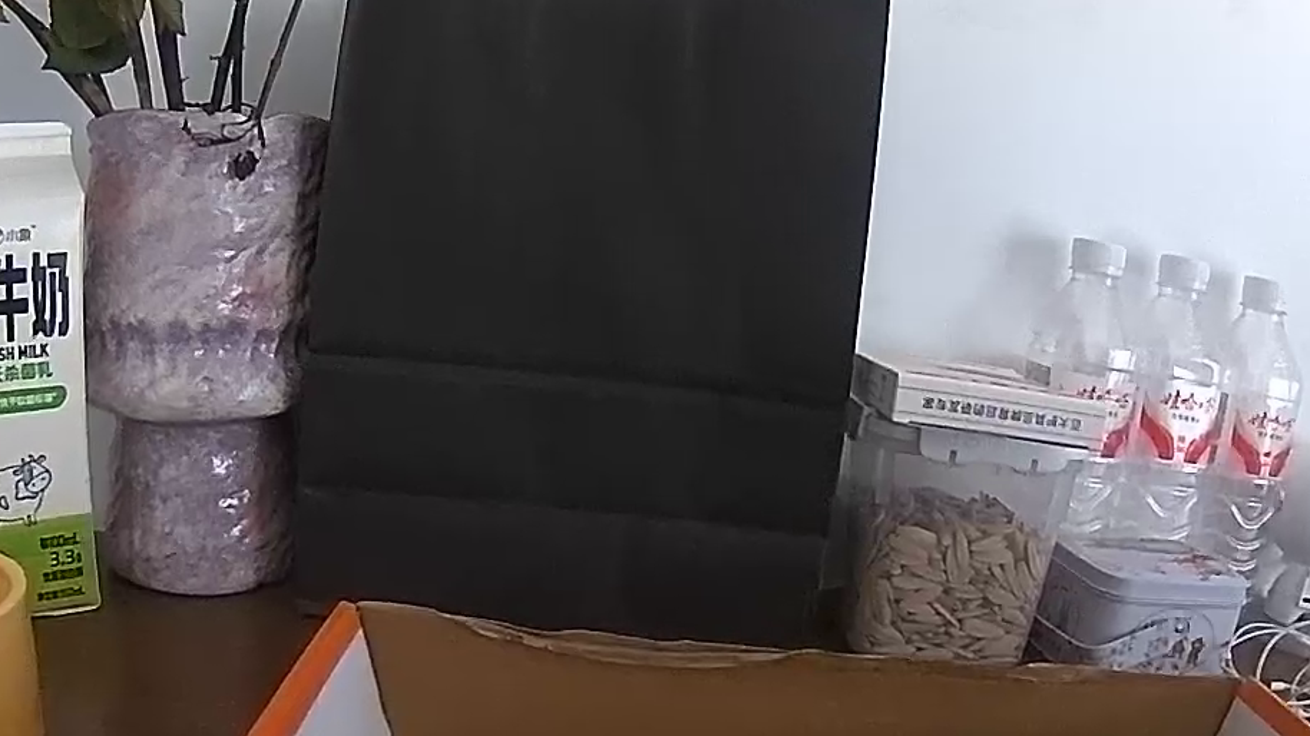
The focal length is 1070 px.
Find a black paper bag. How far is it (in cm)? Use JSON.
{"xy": [602, 289], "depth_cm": 47.8}
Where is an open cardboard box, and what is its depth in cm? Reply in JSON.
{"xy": [803, 719], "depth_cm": 35.0}
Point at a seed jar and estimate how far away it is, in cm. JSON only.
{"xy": [953, 547], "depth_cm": 50.2}
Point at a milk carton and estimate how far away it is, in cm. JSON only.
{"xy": [15, 375], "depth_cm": 43.0}
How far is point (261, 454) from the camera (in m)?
0.52
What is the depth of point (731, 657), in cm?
34.5
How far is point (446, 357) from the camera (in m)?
0.49
